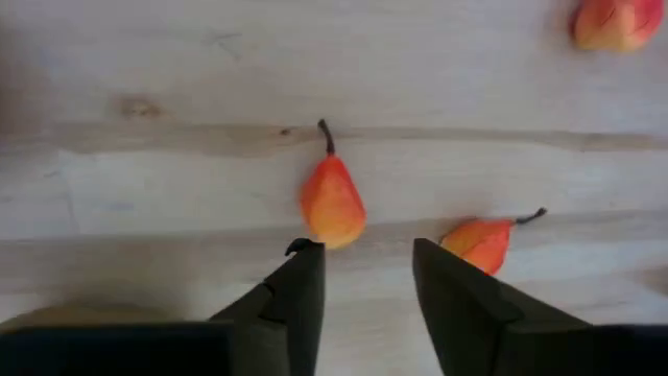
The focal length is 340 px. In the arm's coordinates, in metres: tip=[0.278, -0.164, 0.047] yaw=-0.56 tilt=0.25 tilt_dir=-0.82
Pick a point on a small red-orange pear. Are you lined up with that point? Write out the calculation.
Small red-orange pear: at (332, 208)
Going straight down, the gripper lands at: (344, 210)
Error right in the image ≈ -0.005 m
Error up in the image ≈ 0.000 m
Image right, in the arm's axes = (cos(yaw), sin(yaw)) = (cos(-0.56), sin(-0.56)) = (0.847, -0.531)
Image up, in the arm's axes = (-sin(yaw), cos(yaw)) = (0.531, 0.847)
Move = error right × image right + error up × image up = -0.005 × (0.847, -0.531) + 0.000 × (0.531, 0.847) = (-0.004, 0.003) m
Goal = tip + move = (0.278, -0.164) + (-0.004, 0.003) = (0.274, -0.161) m
Length of the move = √((-0.004)² + 0.003²) = 0.005 m
Lined up (within 0.02 m)? 0.005 < 0.02, so yes
